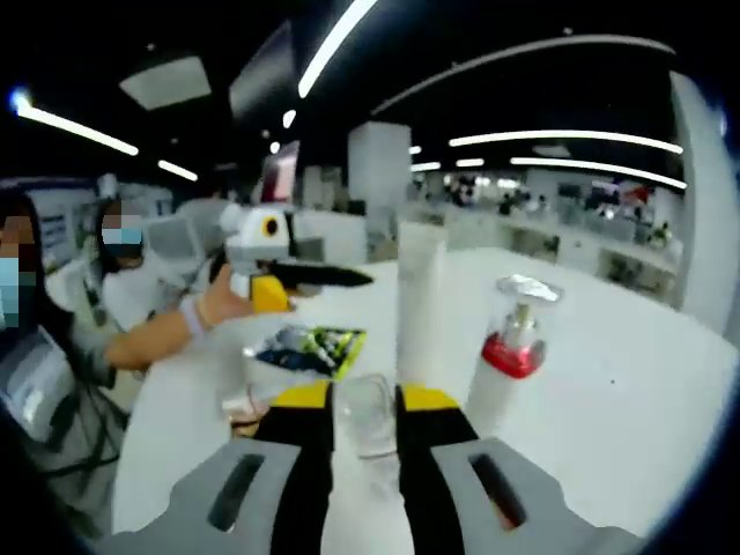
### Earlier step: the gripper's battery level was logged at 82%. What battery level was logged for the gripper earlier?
The gripper's battery level was logged at 82%.

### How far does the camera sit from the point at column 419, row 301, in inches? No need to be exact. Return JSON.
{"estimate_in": 8}

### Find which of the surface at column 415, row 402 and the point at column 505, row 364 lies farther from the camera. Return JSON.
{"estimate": "point at column 505, row 364"}

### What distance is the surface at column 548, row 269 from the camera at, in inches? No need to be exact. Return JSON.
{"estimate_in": 27}

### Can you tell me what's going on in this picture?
A gripper with yellow-tipped jaws is over a white table holding a few small items, while people in face masks sit to the left in a large office and a hand holds another grey, black and yellow device.

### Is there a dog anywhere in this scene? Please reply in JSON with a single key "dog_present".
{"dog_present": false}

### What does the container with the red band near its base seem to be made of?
It seems to be made of clear plastic or glass.

